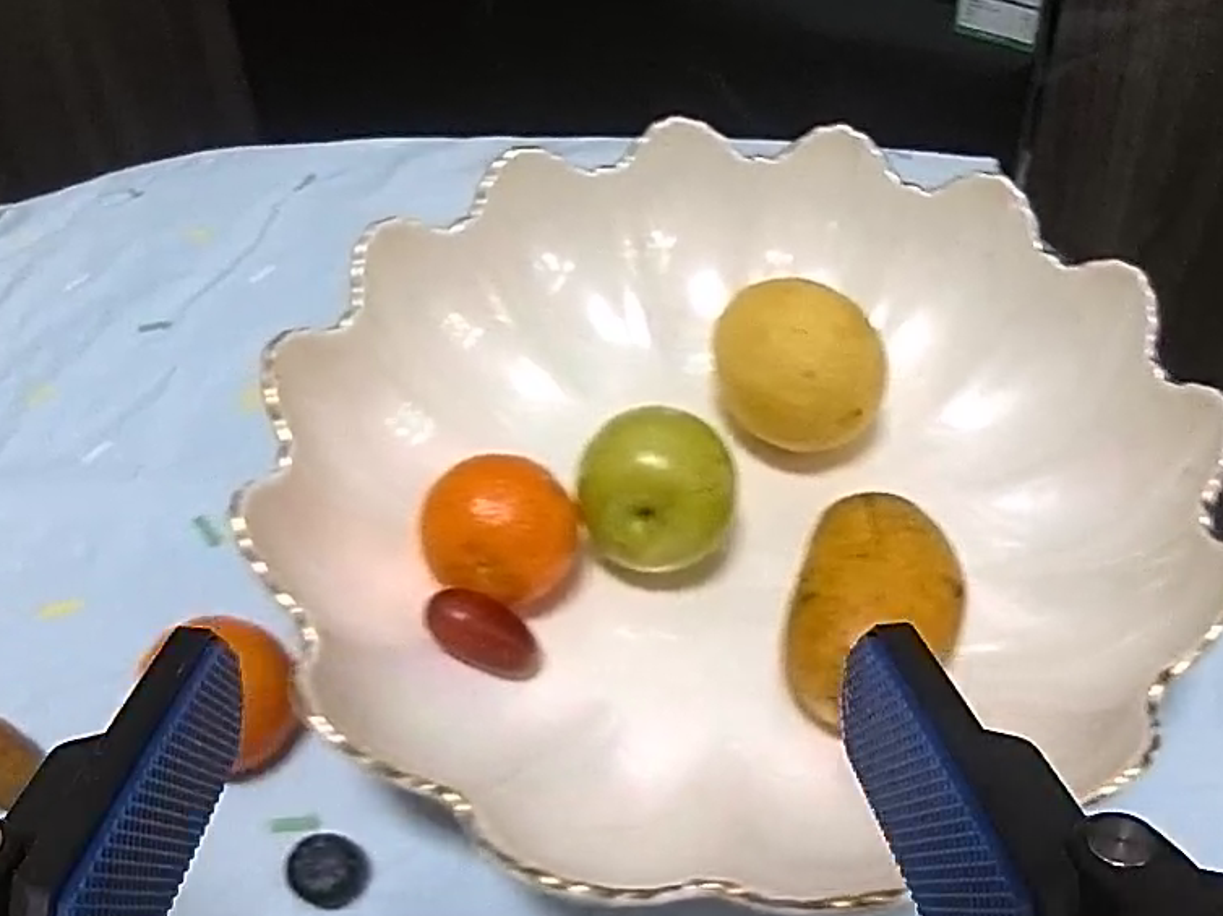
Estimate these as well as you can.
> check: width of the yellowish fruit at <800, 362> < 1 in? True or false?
false
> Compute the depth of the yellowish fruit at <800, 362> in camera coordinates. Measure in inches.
It's roughly 11.6 in from the lens.
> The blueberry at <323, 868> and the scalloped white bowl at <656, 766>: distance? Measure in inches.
Around 3.6 in.
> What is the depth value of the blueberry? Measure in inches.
The camera is 9.2 in from the blueberry.
